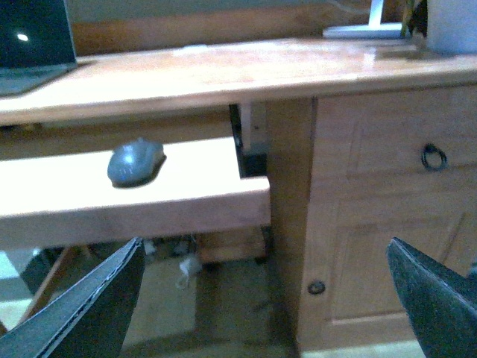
- the mouse offset from gripper (L/R): 0.126 metres left.
- forward gap from the jaw tips along the gripper's pointing direction to the mouse: 0.231 metres.
